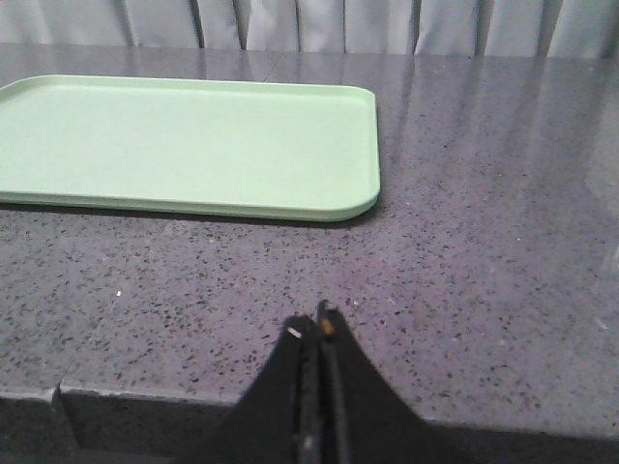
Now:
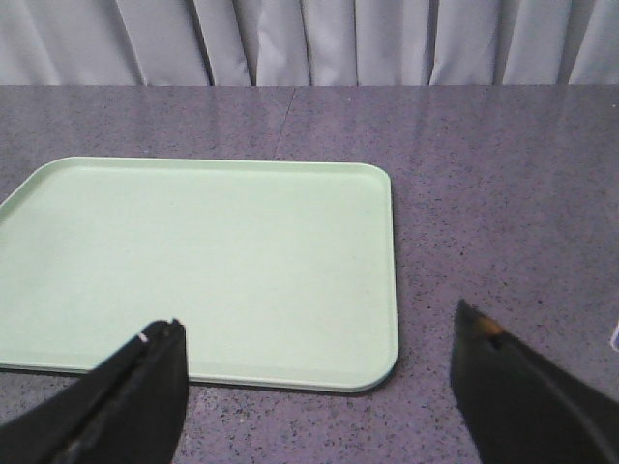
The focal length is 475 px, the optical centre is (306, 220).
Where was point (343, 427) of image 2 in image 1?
[320, 247]
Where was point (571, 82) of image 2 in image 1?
[549, 55]
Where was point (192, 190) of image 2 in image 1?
[175, 102]
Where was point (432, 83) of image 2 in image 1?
[417, 52]
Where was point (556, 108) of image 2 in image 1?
[536, 69]
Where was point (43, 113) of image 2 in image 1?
[31, 58]
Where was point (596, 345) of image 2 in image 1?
[582, 201]
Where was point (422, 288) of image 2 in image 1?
[405, 165]
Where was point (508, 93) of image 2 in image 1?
[490, 60]
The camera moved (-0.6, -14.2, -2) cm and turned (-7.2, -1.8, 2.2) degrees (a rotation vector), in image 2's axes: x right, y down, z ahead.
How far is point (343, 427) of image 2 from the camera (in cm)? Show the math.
Match in image 1: (320, 247)
Lens distortion: small
Without the rotation = (320, 247) rotated by (7.2, 1.8, -2.2) degrees = (335, 186)
Shift in y = 186 - 427 = -241 px
Pixels from centre = 186 - 220 = -34 px
Depth = (focal length × move down - pixels from centre × move ahead) / shift = (475 × (-14.2) - (-34) × (-2)) / (-241) = (-6745 - 68) / (-241) = -6813 / (-241) = 28.3 cm
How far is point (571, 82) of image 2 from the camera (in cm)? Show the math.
Match in image 1: (549, 55)
Lens distortion: small
Without the rotation = (549, 55) rotated by (7.2, 1.8, -2.2) degrees = (574, -29)
Shift in y = -29 - 82 = -111 px
Pixels from centre = -29 - 220 = -249 px
Depth = (focal length × move down - pixels from centre × move ahead) / shift = (475 × (-14.2) - (-249) × (-2)) / (-111) = (-6745 - 498) / (-111) = -7243 / (-111) = 65.3 cm
